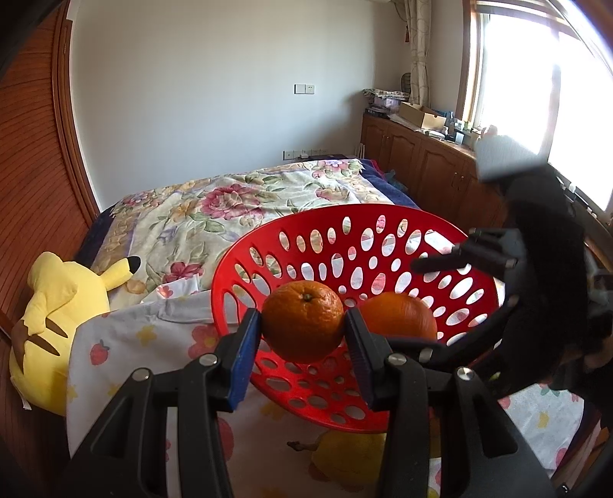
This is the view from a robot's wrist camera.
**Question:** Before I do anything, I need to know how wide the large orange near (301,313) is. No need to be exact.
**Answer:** 4cm

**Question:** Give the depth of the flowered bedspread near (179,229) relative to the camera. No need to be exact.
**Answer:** 82cm

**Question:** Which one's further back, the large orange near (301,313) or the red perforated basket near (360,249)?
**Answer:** the red perforated basket

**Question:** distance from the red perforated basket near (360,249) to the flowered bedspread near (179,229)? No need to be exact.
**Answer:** 77cm

